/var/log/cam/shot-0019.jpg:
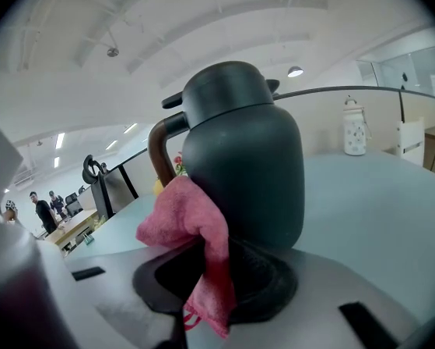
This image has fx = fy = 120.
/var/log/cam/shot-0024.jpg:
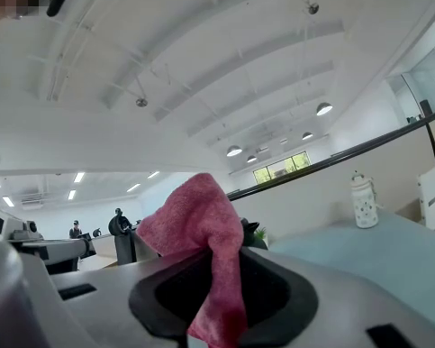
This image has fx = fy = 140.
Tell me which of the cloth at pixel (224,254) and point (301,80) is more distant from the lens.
Point (301,80)
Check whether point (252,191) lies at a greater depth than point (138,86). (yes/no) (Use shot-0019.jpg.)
No
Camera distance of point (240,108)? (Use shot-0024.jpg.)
4104 mm
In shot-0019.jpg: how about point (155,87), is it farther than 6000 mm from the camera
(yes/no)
No
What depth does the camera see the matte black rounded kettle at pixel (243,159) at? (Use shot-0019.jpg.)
82 mm
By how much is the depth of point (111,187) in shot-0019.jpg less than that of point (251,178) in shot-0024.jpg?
5823 mm
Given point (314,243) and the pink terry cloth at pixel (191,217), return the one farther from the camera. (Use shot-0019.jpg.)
Point (314,243)
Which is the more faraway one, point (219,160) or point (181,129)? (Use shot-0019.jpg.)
Point (181,129)
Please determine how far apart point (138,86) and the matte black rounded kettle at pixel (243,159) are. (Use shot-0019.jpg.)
4162 mm
